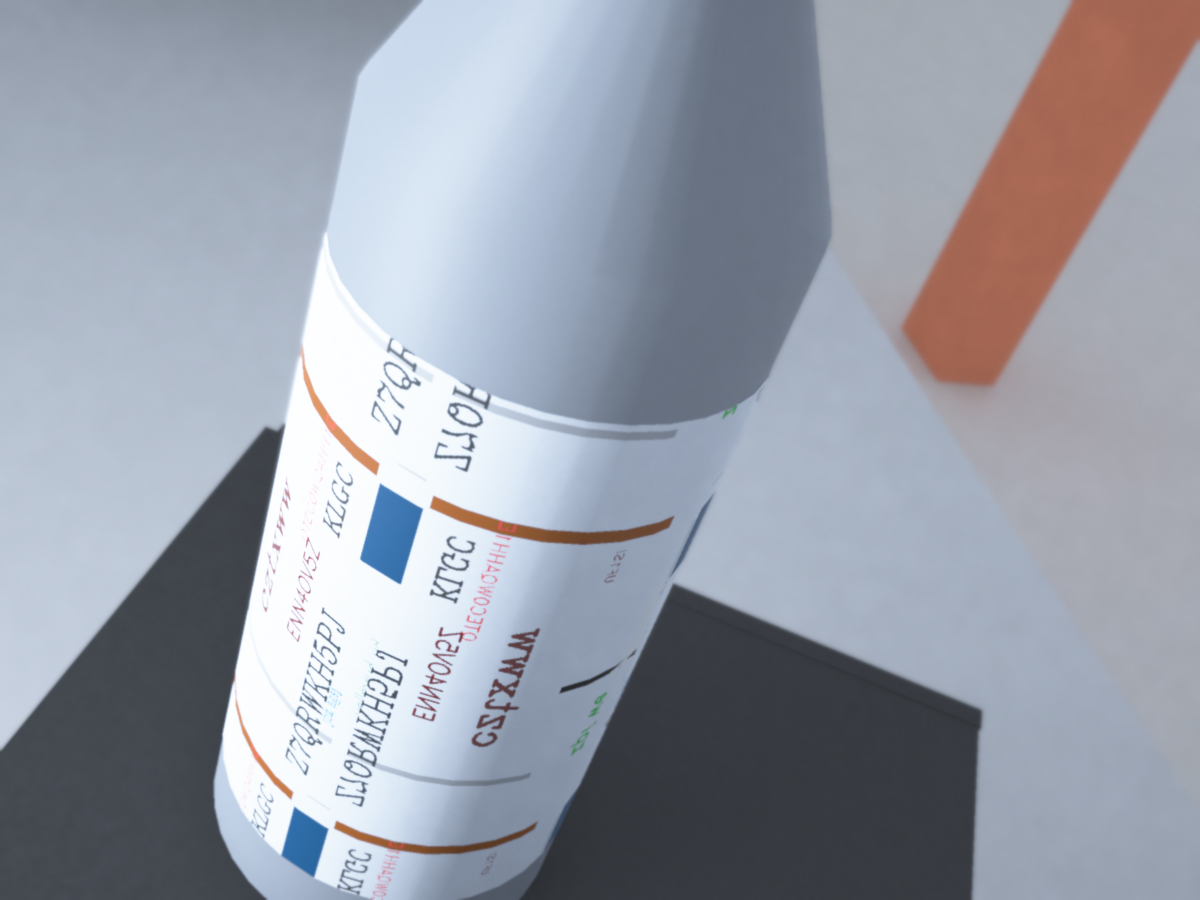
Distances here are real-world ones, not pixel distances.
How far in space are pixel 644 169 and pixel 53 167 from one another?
3.052 feet

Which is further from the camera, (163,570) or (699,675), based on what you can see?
(699,675)

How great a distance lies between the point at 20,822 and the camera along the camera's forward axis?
257mm

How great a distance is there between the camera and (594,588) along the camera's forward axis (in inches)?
8.11

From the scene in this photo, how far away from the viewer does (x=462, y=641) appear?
20.8cm

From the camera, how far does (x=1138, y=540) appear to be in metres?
2.214

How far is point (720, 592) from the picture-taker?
857 millimetres

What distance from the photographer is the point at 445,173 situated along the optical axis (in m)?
0.170

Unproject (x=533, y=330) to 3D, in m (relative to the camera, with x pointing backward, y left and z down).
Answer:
(-0.174, 0.008, -0.015)

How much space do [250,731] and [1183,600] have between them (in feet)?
6.927

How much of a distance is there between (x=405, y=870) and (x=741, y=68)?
5.93 inches

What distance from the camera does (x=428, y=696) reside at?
0.216m

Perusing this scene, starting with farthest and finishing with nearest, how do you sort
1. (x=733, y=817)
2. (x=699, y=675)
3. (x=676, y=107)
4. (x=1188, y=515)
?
(x=1188, y=515) > (x=699, y=675) > (x=733, y=817) > (x=676, y=107)

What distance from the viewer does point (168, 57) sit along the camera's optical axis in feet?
3.818

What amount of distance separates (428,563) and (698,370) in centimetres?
4.9

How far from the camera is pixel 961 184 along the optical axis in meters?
3.101

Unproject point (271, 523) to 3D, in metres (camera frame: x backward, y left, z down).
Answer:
(-0.227, 0.053, 0.012)

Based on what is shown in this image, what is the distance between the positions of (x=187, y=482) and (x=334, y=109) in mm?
492

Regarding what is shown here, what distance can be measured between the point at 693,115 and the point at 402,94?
0.123 ft

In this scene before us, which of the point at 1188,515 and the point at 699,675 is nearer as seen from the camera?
the point at 699,675

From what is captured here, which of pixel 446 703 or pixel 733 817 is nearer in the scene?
pixel 446 703

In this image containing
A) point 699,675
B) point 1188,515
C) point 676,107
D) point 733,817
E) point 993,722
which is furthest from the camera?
point 1188,515

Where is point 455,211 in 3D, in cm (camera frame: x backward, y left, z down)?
(-16.9, 1.8, -2.9)
